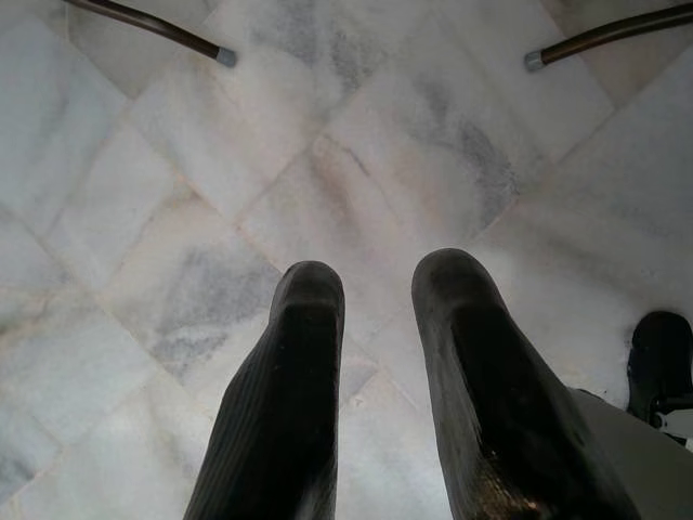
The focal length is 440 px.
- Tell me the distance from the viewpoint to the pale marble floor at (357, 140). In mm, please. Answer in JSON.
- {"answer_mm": 663}
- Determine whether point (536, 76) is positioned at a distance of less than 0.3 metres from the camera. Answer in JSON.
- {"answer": false}
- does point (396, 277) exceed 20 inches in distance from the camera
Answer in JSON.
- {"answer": true}
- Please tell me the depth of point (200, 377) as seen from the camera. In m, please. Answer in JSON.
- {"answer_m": 0.696}
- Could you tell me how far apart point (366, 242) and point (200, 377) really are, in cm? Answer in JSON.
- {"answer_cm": 33.9}
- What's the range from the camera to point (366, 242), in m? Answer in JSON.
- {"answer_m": 0.659}
